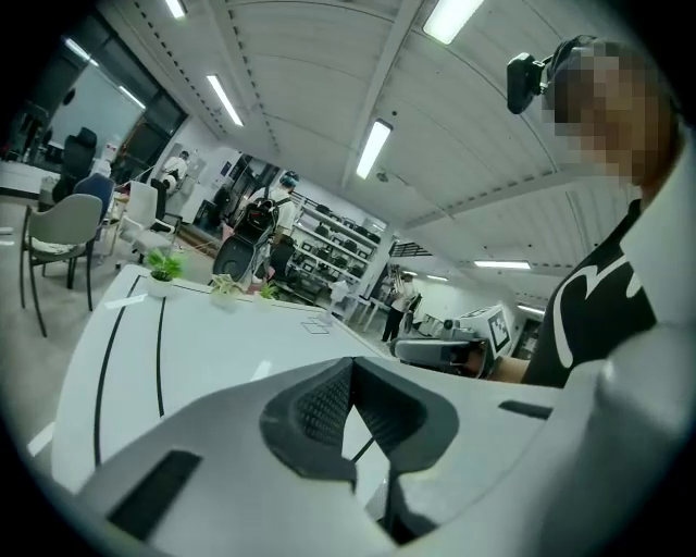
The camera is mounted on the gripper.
### How far does the spot at pixel (487,302) lie from the point of view of this shot?
4.14m.

### how far away is the spot at pixel (319,247) from the camera in this shot
3.64m.

### Can you tell me which is farther away, the spot at pixel (399,165) or the spot at pixel (345,288)?
The spot at pixel (399,165).

### Tell me the distance from the camera to the spot at pixel (367,174).
2.40m.

### Please determine how far apart the spot at pixel (487,302) and the spot at pixel (345,288) are.
5.50m.

### Is the spot at pixel (318,296) less than 7.7m away from where the picture was taken?
Yes.

